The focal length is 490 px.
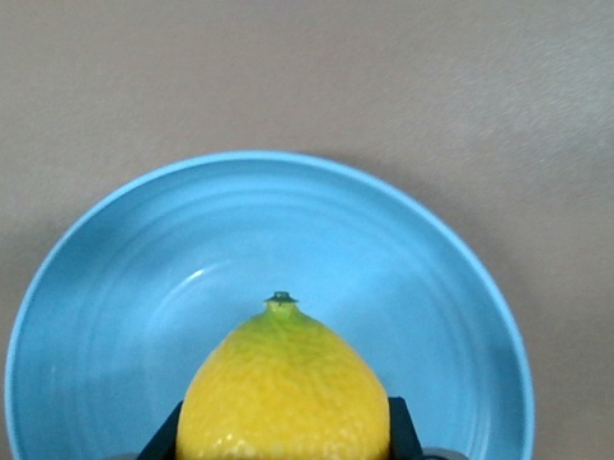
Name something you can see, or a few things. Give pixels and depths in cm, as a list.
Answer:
- small oval yellow lemon (282, 433): 10.9 cm
- round blue plate (104, 313): 20.0 cm

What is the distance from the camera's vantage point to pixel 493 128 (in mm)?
187

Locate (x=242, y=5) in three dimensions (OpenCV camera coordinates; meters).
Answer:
(-0.025, -0.088, 0.194)

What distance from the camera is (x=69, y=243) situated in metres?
0.186

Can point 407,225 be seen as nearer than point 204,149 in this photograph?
Yes

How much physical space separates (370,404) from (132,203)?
0.384ft

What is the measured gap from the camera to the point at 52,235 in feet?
0.700

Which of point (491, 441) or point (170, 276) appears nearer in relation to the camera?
point (491, 441)

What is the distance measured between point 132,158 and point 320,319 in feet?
0.334

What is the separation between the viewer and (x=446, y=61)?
18.7 cm

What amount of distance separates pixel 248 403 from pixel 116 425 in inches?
4.80

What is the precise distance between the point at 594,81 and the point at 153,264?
0.604 ft

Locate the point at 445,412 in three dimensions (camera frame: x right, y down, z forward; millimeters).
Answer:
(55, 72, 190)

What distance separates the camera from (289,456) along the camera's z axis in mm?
107

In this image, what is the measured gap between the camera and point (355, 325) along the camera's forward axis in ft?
0.638

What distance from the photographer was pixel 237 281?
0.199m

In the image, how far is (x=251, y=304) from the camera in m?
0.199

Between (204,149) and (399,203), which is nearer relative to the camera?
(399,203)
